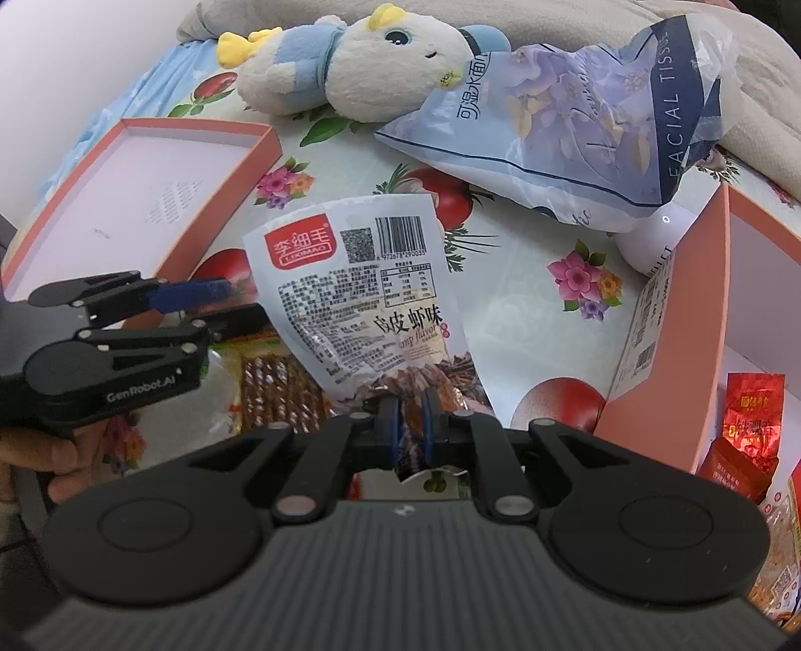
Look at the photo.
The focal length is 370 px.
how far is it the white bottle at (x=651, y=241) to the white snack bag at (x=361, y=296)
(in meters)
0.195
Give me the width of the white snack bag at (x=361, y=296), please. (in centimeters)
8.0
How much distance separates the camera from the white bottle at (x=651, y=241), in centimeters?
20.7
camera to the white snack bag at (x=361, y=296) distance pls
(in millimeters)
152
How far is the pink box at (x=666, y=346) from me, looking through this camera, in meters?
0.145
